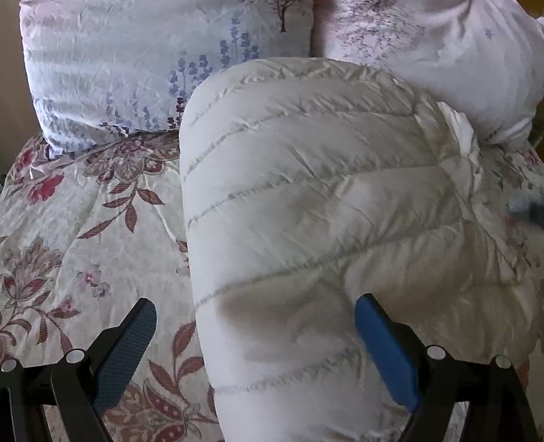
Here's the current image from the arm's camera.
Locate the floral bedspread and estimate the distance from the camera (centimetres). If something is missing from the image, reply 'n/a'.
(62, 247), 22.5 cm

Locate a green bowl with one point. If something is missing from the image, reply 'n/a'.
n/a

